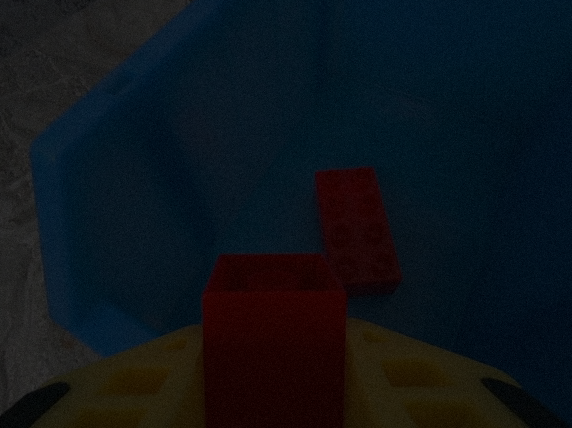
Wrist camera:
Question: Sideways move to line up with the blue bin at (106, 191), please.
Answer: Left: 0.050 meters

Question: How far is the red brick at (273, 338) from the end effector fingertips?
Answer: Approx. 0.017 meters

